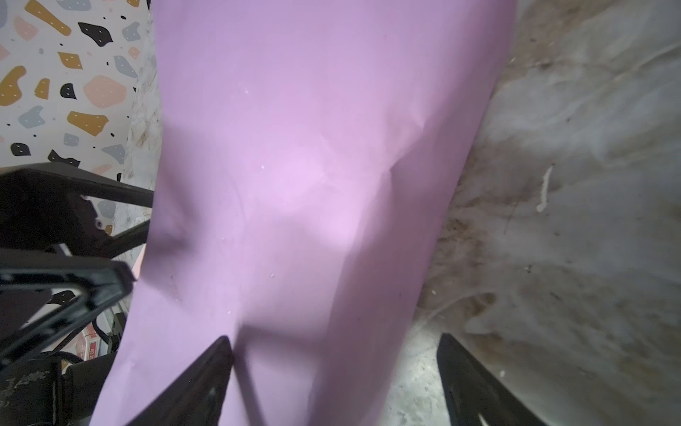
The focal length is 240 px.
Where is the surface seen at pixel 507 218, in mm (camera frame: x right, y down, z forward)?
(78, 3, 108)

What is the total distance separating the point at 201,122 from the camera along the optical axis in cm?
9.3

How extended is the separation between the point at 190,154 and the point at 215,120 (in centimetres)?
2.0

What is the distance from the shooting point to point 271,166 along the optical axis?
0.08 m

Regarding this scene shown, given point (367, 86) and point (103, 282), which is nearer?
point (367, 86)

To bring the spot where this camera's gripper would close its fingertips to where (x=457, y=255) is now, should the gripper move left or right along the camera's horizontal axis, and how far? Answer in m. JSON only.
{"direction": "right", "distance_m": 0.061}

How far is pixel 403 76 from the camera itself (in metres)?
0.07

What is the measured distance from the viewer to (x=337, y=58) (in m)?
0.07

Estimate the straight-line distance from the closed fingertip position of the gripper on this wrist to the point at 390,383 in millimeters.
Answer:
62

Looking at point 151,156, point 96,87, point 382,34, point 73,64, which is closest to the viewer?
point 382,34

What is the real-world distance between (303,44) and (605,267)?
0.427 feet

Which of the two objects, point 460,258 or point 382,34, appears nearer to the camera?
point 382,34

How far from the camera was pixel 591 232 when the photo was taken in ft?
0.30

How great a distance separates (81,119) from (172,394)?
62.8 cm

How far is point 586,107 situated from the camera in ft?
0.32

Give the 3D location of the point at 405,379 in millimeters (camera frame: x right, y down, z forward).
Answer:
(38, 84, 128)

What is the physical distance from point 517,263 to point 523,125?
0.191ft

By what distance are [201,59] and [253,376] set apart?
115mm

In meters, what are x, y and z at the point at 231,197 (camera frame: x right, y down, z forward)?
(-0.038, -0.005, 0.088)

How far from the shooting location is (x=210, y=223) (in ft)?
0.32

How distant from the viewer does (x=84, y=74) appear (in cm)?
44.5

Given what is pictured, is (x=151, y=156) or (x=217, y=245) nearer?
(x=217, y=245)

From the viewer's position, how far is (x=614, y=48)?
0.304 feet

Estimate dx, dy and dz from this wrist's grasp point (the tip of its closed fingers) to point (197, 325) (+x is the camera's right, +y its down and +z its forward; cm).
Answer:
(-6.3, -0.1, 1.6)

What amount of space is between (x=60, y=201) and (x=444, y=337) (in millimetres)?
216

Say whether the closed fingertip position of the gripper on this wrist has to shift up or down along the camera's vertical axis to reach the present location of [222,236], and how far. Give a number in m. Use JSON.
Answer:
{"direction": "up", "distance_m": 0.041}

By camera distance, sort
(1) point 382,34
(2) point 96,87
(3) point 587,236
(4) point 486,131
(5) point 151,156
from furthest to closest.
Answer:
(2) point 96,87 → (5) point 151,156 → (4) point 486,131 → (3) point 587,236 → (1) point 382,34
